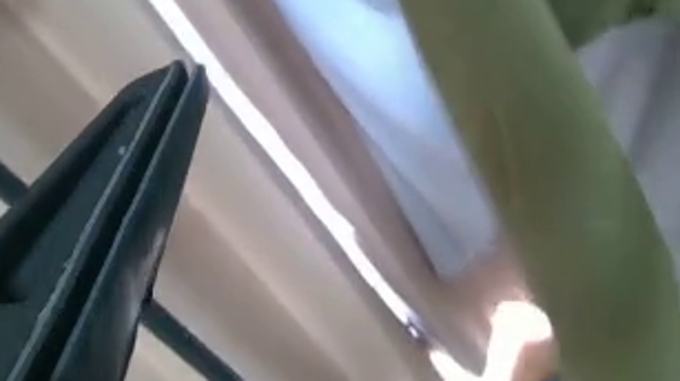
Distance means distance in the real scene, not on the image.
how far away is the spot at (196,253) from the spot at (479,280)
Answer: 45.2 cm
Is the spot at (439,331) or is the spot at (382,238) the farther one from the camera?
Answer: The spot at (439,331)
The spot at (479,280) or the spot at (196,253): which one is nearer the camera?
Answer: The spot at (196,253)
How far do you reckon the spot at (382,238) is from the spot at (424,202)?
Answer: 11.4 cm
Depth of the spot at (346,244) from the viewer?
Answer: 98.9 cm
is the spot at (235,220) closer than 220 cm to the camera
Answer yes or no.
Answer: Yes
